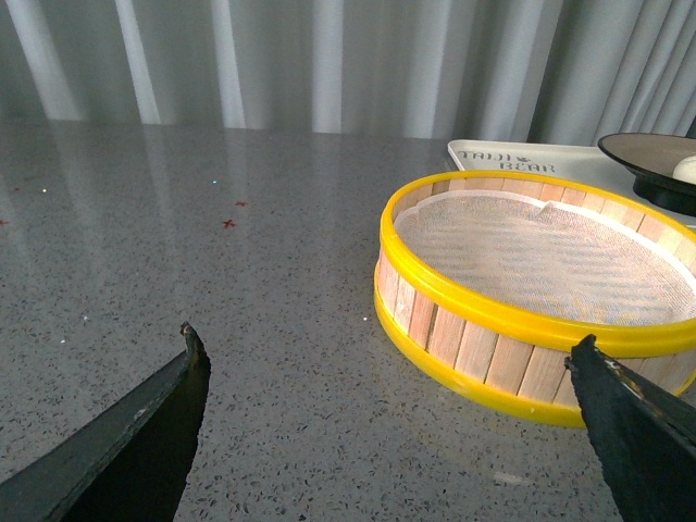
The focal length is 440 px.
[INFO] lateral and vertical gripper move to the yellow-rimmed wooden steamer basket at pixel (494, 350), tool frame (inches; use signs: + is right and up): (2.7, -3.1)
